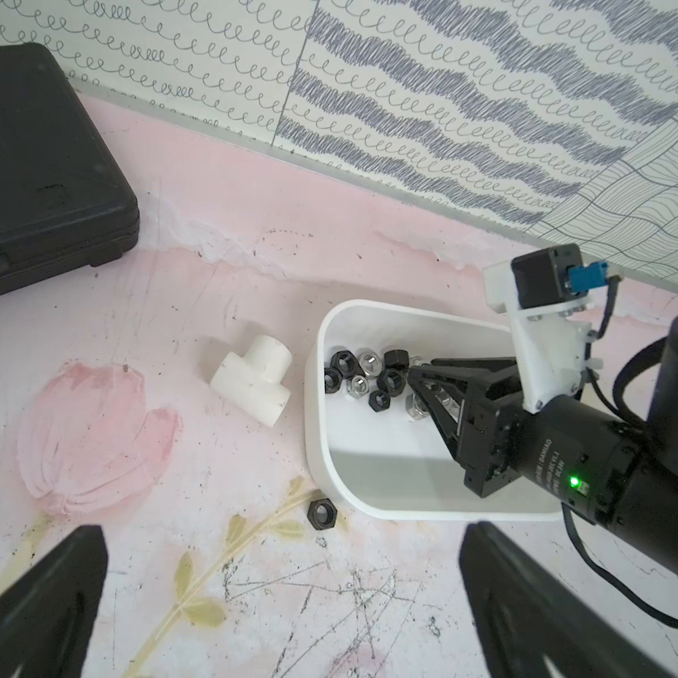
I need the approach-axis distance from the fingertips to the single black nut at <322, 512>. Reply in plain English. The approach depth from the fingertips to the single black nut at <322, 512> is about 15.1 centimeters.
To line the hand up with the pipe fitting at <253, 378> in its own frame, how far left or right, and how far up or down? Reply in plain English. The alignment correction needed for the pipe fitting at <253, 378> in gripper coordinates is 2.6 centimeters left and 8.6 centimeters down.
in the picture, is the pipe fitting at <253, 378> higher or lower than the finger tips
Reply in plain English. In the picture, the pipe fitting at <253, 378> appears higher than the finger tips.
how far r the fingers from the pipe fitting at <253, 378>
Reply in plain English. From the end effector fingertips to the pipe fitting at <253, 378> it is 22.1 centimeters.
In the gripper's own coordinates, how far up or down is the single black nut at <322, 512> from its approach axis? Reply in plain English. In the tool frame, the vertical correction needed to align with the single black nut at <322, 512> is 17.4 centimeters down.
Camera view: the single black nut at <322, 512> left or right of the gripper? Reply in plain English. In the photo, the single black nut at <322, 512> is found to the right of the gripper.
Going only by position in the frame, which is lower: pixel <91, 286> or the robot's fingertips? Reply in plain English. The robot's fingertips are lower in the frame.
